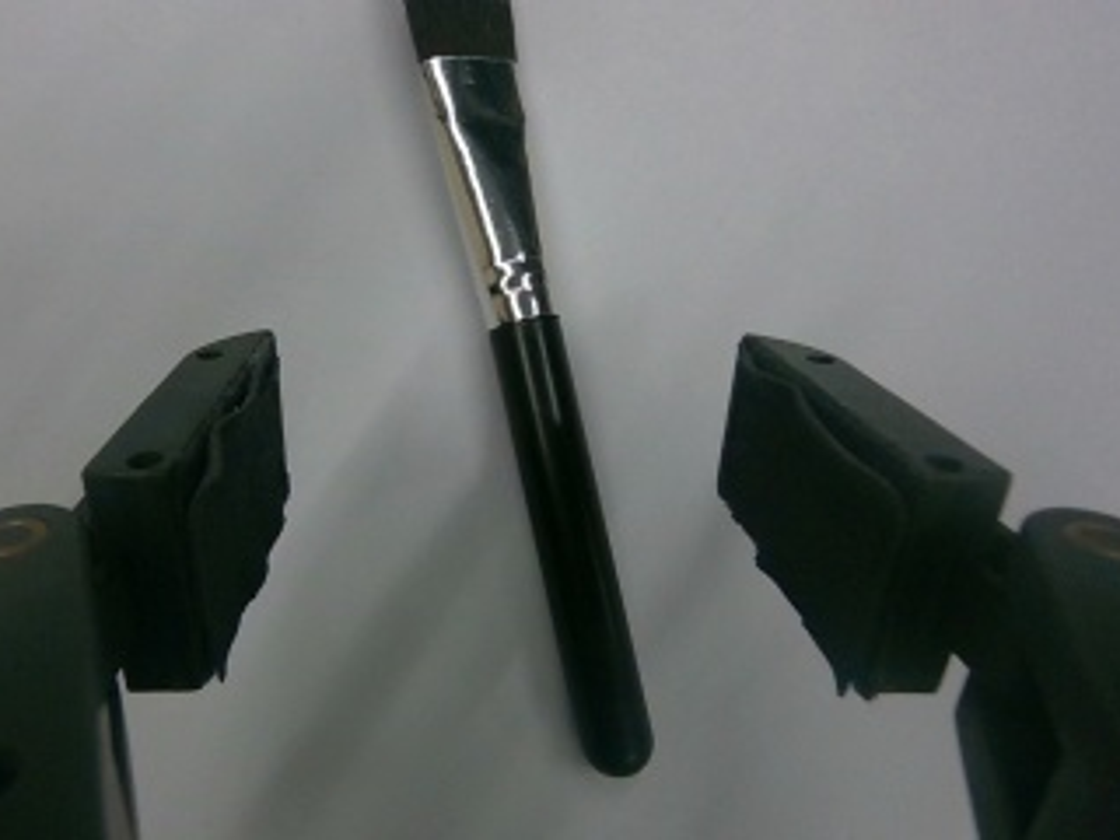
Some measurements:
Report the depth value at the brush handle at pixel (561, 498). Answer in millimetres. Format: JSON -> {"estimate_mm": 123}
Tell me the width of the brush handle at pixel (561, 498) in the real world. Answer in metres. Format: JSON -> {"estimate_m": 0.011}
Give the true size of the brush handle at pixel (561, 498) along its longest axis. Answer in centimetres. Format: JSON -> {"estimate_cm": 7.5}
